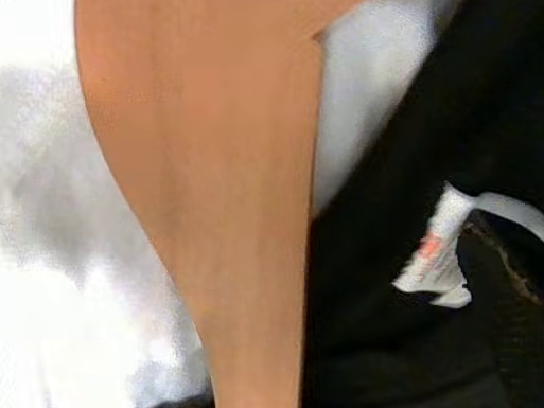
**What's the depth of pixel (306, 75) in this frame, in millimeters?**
114

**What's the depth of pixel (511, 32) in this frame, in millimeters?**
118

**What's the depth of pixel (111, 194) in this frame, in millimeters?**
142

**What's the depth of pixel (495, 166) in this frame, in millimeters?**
129

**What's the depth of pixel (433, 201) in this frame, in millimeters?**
132

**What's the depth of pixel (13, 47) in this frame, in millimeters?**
128

